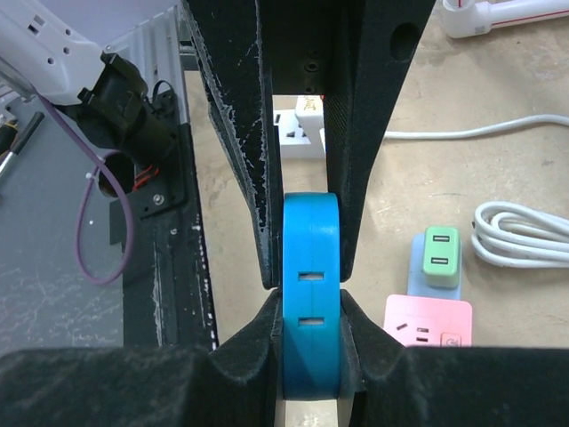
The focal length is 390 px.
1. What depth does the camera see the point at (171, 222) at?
49.3cm
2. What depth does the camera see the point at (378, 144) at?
11.0cm
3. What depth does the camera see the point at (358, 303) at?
36.7cm
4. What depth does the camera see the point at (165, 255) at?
47.4cm
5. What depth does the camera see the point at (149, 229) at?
49.8cm
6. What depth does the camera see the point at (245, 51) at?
9.7cm
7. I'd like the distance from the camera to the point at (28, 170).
64.3cm
